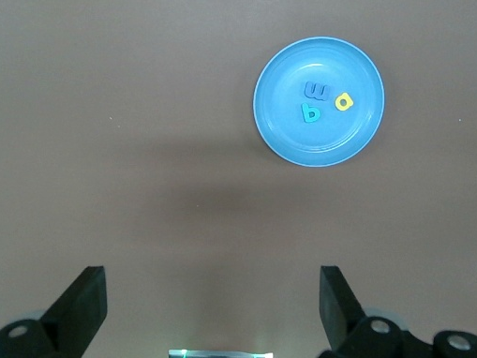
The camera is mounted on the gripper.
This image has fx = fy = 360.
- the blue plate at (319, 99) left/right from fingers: Right 13.7cm
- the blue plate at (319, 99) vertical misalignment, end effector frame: Up 8.5cm
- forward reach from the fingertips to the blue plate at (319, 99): 40.8cm
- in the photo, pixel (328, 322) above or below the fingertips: Below
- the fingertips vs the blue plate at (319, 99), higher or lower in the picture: Lower
